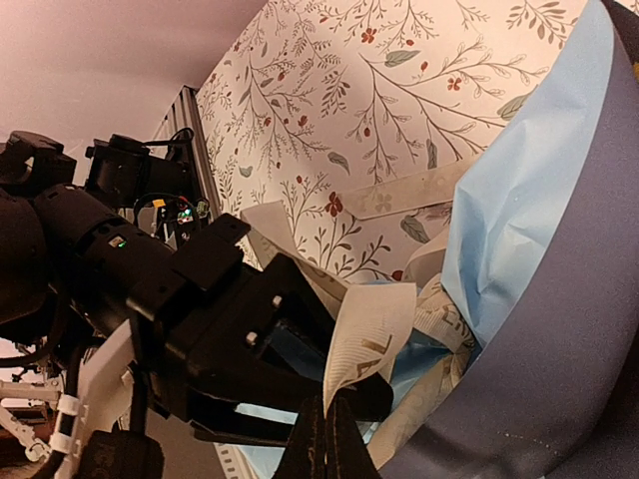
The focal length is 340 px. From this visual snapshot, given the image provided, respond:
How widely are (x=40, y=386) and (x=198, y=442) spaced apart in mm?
739

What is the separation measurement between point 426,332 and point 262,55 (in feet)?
1.280

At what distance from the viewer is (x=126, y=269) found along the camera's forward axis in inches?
5.10

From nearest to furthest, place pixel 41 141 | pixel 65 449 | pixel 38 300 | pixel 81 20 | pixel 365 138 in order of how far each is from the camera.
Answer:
pixel 65 449 < pixel 38 300 < pixel 41 141 < pixel 365 138 < pixel 81 20

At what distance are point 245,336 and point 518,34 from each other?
255 millimetres

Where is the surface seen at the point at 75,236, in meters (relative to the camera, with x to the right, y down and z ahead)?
(-0.116, -0.001, 0.132)

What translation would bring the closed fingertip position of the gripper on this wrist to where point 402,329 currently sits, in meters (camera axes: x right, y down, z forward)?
(0.029, -0.018, 0.028)

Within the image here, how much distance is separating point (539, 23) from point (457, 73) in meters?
0.076

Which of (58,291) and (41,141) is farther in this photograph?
(41,141)

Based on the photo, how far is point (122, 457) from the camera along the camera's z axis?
81 mm

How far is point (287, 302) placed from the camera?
0.458ft

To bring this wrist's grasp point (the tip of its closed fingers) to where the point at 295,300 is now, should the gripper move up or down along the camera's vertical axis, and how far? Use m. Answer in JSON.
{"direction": "up", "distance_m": 0.026}

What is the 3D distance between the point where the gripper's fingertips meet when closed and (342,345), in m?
0.026

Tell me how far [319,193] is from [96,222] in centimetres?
18.4

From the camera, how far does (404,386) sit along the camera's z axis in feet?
0.471

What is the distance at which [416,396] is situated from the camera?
132mm

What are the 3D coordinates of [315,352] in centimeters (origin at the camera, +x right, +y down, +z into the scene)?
(-0.3, 5.2, 14.8)

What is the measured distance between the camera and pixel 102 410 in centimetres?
9.5

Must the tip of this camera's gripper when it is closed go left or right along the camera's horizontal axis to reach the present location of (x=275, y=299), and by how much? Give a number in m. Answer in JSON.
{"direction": "left", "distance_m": 0.020}

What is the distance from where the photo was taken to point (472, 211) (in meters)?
0.122

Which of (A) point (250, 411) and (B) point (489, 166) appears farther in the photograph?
(A) point (250, 411)

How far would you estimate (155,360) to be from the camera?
11.5 centimetres

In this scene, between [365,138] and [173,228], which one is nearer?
[365,138]

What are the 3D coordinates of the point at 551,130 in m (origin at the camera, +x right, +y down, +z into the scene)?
(0.080, -0.038, 0.096)

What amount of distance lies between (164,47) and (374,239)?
494 mm

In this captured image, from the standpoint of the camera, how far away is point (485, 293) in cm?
11.4

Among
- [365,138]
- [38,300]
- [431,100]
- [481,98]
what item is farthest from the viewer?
[365,138]
